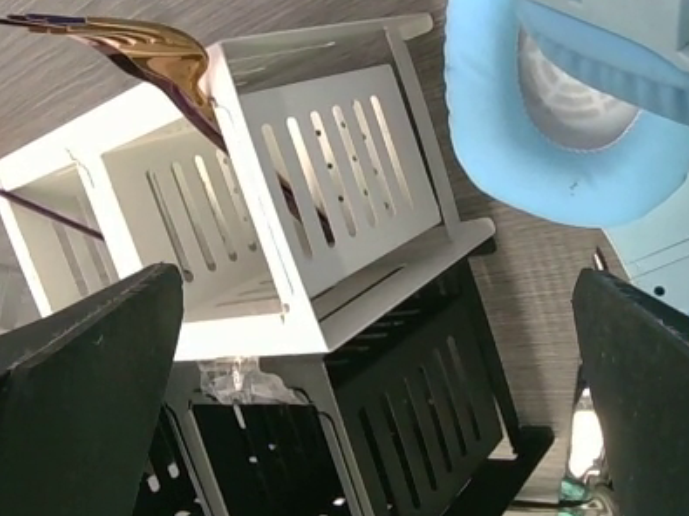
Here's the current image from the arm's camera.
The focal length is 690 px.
Figure out whether the point at (25, 497) or the point at (105, 382) is nearer the camera.
Options: the point at (105, 382) | the point at (25, 497)

the point at (25, 497)

From the viewpoint of this shot, is the point at (175, 427) under 60 cm away?
Options: Yes | No

Yes

Is the point at (35, 215) farther from the camera than the point at (613, 157)?
Options: No | Yes

Yes

Estimate how far the point at (105, 382) lies from the point at (175, 427) in the physical scene.
Options: 20.0 cm | 95.7 cm | 43.8 cm

20.0 cm

If you measured from the camera, would the point at (557, 27) or the point at (484, 131) be closer?
Options: the point at (484, 131) | the point at (557, 27)

the point at (557, 27)

how far between the point at (557, 27) and the point at (484, 131)
Options: 17.2 cm | 9.6 cm

9.6 cm

